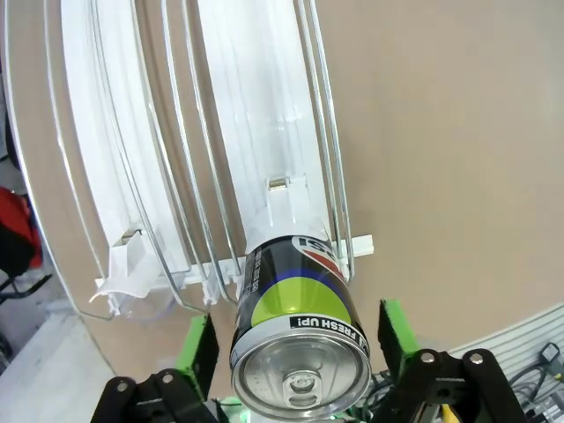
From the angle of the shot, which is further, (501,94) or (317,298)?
(501,94)

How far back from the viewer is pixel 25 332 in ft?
4.653

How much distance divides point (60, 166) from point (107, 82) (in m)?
0.085

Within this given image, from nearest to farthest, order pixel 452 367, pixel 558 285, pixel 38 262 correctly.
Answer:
pixel 452 367
pixel 558 285
pixel 38 262

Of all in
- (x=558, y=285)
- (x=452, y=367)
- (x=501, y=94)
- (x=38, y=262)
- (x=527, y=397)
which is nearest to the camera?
(x=452, y=367)

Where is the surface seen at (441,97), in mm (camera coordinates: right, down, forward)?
(120, -102, 214)

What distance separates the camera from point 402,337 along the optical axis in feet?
0.369

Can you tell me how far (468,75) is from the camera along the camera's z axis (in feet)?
0.679

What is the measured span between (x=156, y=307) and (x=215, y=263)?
8.1cm

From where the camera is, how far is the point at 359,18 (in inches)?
7.53

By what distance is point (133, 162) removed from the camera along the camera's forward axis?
0.714ft

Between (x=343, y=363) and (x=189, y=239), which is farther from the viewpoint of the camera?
(x=189, y=239)

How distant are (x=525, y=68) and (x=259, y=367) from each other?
30.9 centimetres

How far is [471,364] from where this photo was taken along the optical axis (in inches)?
3.54

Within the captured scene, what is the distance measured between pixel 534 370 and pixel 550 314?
18.4 centimetres

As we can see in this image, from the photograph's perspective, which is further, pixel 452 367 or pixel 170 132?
pixel 170 132

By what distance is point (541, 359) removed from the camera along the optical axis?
20.91 inches

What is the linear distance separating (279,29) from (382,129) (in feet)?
0.340

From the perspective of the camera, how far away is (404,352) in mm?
105

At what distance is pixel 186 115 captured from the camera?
211mm

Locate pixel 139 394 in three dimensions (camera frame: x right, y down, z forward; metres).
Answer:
(-0.051, 0.057, 0.091)

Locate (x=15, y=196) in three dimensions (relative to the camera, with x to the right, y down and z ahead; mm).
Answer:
(-1095, -130, 940)

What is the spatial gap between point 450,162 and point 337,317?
0.625 feet
